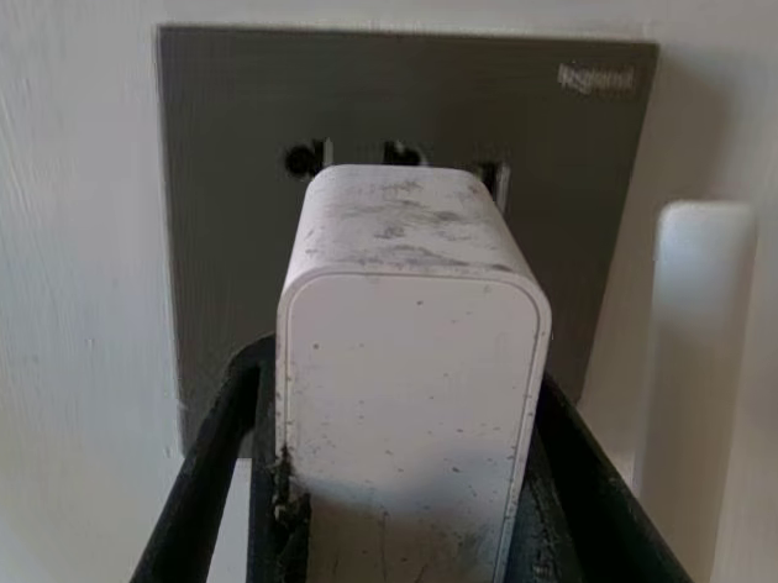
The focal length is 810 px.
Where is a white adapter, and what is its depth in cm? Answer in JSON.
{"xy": [416, 310], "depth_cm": 8.7}
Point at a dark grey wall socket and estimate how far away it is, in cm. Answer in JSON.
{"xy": [515, 109], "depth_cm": 15.0}
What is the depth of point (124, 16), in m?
0.148
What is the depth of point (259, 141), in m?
0.151
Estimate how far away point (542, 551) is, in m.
0.088
